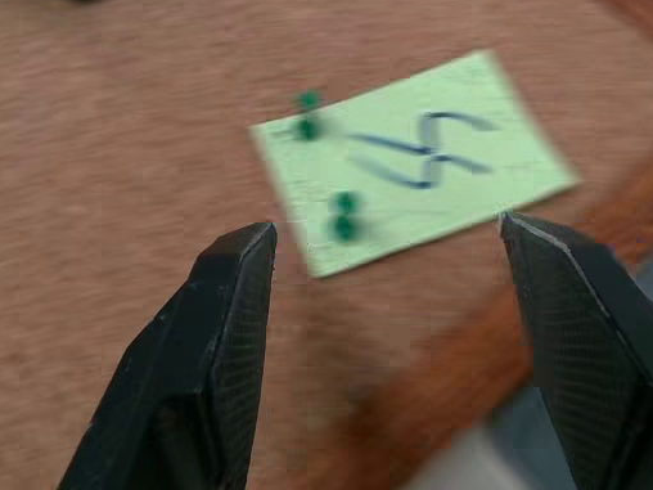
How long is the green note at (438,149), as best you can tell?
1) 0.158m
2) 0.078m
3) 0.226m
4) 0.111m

2

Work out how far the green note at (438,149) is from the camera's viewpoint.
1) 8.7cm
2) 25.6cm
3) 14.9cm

3

